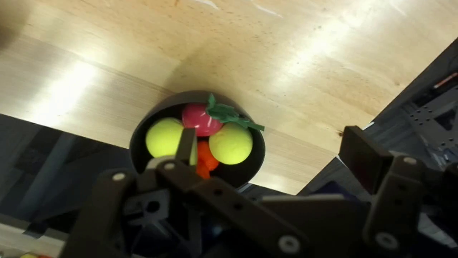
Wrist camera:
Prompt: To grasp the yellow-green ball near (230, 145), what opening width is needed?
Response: roughly 6.3 cm

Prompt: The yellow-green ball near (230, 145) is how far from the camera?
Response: 36.3 cm or so.

